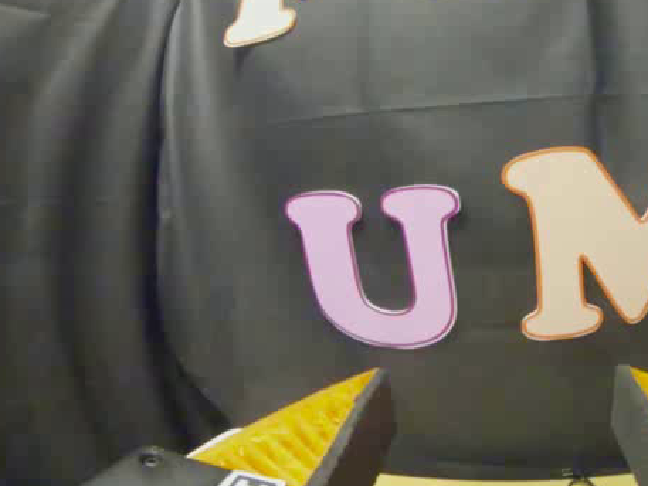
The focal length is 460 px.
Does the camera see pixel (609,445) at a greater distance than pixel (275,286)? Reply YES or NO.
NO
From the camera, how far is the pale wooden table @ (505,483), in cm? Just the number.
67.8
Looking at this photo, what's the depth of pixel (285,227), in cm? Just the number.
81.5
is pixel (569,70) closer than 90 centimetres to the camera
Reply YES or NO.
YES
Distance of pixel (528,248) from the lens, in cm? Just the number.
59.5
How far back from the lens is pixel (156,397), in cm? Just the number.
99.7
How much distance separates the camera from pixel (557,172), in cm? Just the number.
54.9
